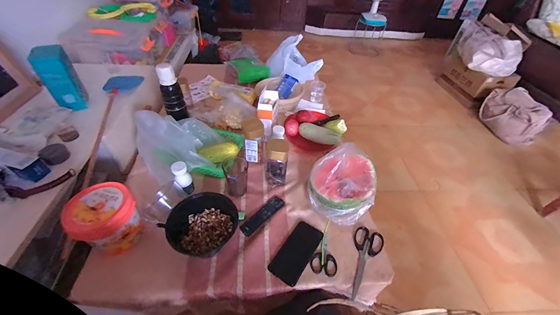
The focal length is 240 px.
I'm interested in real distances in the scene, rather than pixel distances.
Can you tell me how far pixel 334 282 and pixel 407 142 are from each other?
1411mm

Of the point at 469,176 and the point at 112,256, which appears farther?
the point at 469,176

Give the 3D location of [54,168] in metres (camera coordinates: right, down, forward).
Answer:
(-0.590, 0.028, 0.640)

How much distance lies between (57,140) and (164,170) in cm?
31.2

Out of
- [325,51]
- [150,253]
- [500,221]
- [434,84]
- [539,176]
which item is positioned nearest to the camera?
[150,253]

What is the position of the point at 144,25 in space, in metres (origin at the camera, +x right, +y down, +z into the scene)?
(-0.647, -0.630, 1.168)

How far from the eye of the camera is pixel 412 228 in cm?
127.4

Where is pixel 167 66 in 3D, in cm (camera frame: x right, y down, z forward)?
(-35.1, -28.4, 76.4)

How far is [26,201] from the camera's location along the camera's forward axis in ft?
1.870

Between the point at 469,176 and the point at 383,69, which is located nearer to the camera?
the point at 469,176

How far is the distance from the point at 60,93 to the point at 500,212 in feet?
6.652

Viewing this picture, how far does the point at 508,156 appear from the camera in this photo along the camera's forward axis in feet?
5.383

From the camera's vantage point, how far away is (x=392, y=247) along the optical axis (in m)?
1.253

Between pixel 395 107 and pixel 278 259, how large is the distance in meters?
1.870

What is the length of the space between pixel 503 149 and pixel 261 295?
6.538ft

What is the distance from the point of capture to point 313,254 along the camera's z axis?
62.0 centimetres

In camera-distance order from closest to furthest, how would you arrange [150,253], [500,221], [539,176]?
[150,253] < [500,221] < [539,176]

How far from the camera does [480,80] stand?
1878 mm

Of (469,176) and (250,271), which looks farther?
(469,176)

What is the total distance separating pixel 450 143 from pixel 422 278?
1070 mm

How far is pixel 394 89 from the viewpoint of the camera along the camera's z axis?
7.614 feet

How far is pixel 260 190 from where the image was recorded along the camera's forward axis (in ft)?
2.523

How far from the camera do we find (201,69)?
132.5 cm
